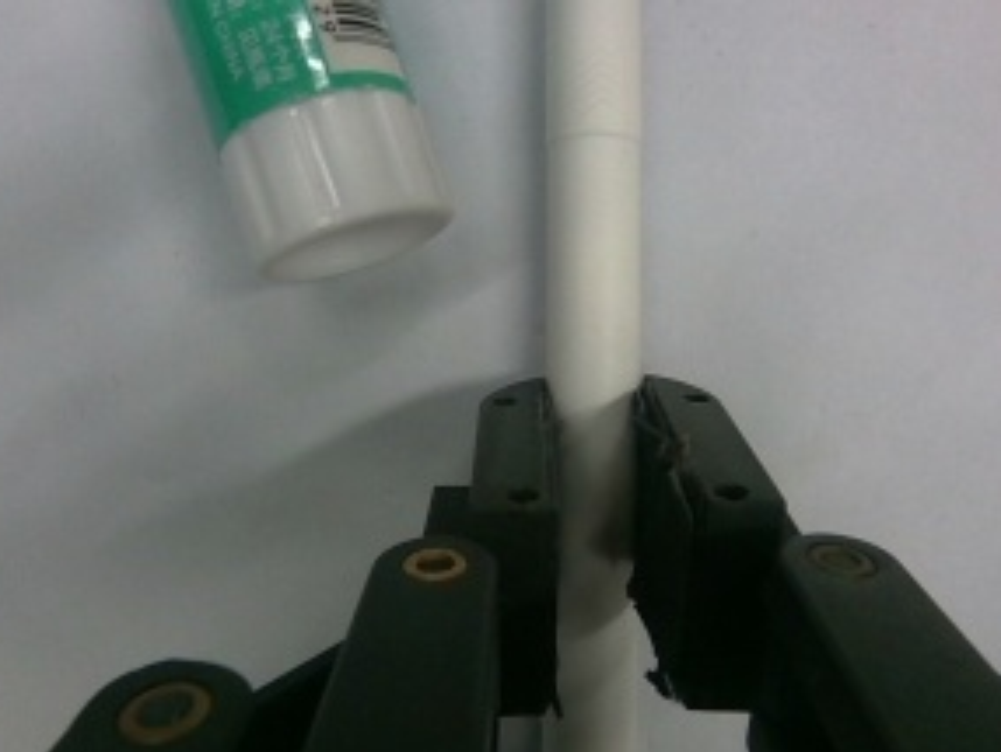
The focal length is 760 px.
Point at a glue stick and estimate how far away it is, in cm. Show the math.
Pixel: (306, 120)
Opposite edges: (220, 149), (411, 91)
Apparent size = √((411 − 220)² + (149 − 91)²) = 200 px
Physical size ≈ 2.2 cm
Depth = focal length × physical size / apparent size = 760 × 2.2 / 200 = 8.4 cm
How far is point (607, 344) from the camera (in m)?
0.09
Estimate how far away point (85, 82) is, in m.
0.10
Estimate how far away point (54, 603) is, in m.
0.10
